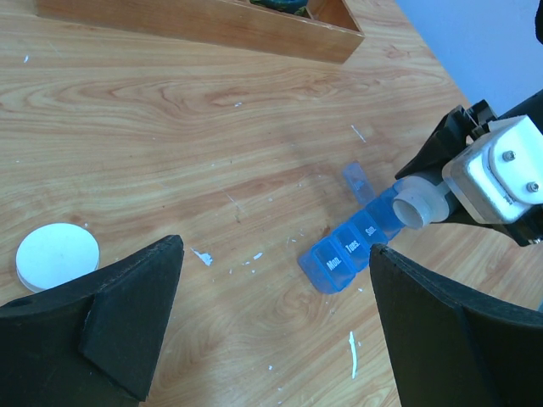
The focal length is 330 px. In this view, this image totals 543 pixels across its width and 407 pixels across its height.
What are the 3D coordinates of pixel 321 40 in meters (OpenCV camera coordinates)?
(0.054, -0.198, 0.392)

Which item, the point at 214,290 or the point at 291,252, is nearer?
the point at 214,290

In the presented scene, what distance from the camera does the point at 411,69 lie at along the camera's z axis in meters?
0.563

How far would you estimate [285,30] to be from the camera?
357mm

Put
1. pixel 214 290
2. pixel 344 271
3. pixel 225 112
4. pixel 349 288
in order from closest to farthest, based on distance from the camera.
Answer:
pixel 214 290
pixel 344 271
pixel 349 288
pixel 225 112

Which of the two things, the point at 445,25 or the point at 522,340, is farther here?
the point at 445,25

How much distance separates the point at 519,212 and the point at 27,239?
0.259 m

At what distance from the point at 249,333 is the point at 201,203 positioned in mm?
100

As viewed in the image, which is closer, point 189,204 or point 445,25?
point 189,204

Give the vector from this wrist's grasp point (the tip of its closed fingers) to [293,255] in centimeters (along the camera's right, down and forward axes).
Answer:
(1.5, 2.2, 12.2)

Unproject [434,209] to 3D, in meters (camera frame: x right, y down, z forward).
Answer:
(0.136, 0.003, 0.284)

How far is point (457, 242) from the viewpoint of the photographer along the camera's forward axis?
0.397 metres

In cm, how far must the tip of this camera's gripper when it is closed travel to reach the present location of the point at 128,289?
6.8

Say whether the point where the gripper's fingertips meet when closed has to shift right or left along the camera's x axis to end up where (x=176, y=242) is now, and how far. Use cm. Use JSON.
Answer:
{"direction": "left", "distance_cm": 4.3}

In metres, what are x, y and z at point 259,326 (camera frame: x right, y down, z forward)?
(-0.012, 0.084, 0.230)

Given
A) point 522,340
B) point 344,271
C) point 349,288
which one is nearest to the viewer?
point 522,340

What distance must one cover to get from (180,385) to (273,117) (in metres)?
0.247

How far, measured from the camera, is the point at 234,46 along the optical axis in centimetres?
35.2

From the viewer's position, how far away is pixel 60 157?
215 millimetres

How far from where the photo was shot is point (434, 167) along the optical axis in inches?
11.15

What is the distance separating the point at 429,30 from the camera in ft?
2.411

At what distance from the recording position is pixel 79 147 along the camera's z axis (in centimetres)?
22.4

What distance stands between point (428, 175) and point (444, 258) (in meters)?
0.132

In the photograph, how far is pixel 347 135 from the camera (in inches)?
15.09

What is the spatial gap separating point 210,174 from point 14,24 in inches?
7.04

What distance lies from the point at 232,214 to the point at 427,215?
6.53 inches

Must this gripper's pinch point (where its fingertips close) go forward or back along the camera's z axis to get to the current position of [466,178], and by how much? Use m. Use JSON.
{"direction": "forward", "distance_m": 0.024}
